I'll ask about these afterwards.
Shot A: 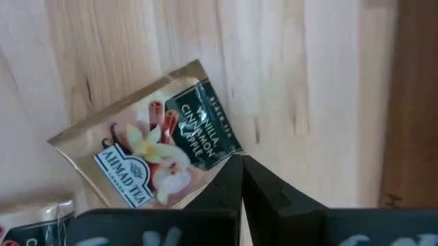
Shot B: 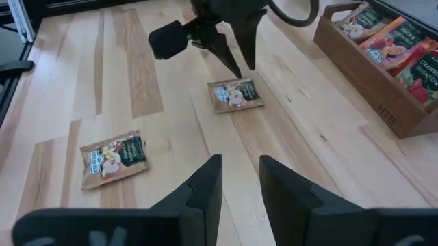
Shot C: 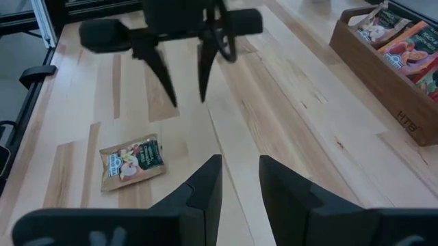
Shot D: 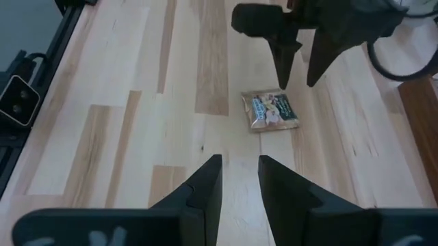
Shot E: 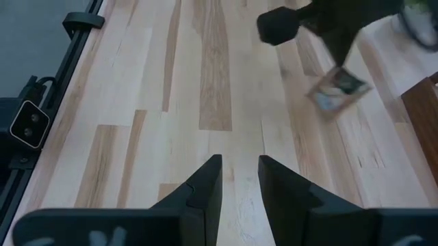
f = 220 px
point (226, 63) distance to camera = 37.0 cm.
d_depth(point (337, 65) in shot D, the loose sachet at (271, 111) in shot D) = 7.2 cm.
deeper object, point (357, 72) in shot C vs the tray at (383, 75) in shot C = Point (357, 72) in shot C.
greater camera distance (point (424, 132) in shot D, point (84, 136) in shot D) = Point (424, 132) in shot D.
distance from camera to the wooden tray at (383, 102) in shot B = 29.7 cm.
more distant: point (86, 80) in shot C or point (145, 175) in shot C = Point (86, 80) in shot C.
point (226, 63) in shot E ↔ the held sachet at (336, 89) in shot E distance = 17.2 cm.
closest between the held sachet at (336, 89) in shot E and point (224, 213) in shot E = Point (224, 213) in shot E.
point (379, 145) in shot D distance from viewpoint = 32.5 cm.
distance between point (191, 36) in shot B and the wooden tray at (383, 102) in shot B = 26.7 cm.
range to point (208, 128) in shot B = 30.4 cm.
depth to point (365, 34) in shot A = 15.0 cm.
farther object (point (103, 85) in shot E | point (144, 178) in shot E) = Point (103, 85) in shot E.
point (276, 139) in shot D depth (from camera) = 30.0 cm.
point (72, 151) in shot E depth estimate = 26.4 cm.
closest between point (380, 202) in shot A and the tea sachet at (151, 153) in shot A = The tea sachet at (151, 153) in shot A.
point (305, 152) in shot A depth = 14.5 cm.
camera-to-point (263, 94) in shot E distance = 34.7 cm.
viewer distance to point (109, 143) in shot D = 25.9 cm.
